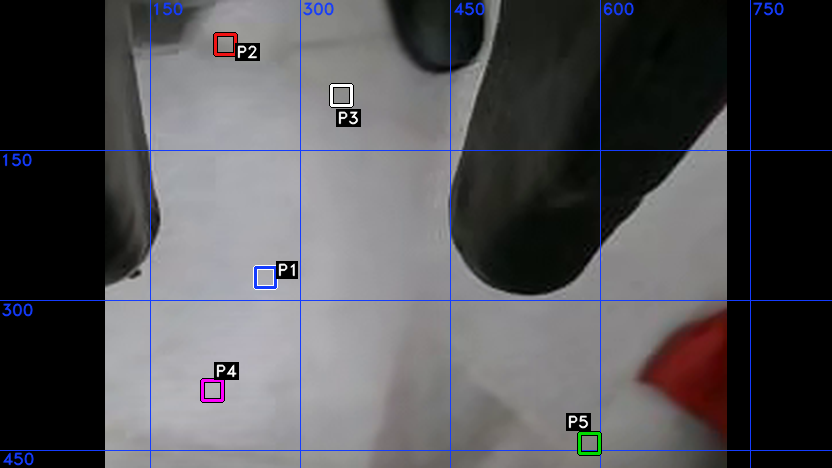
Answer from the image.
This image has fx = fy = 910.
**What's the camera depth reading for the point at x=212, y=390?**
Approximately 62.2 centimetres.

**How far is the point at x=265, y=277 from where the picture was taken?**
Looks like 63.0 centimetres.

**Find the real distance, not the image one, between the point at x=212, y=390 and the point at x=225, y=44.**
Estimated: 23.7 centimetres.

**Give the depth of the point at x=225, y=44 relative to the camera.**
I'd estimate 61.0 centimetres.

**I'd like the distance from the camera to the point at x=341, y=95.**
63.9 centimetres or so.

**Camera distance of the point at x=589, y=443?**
I'd estimate 73.5 centimetres.

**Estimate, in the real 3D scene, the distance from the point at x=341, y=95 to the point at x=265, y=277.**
It's about 13.7 centimetres.

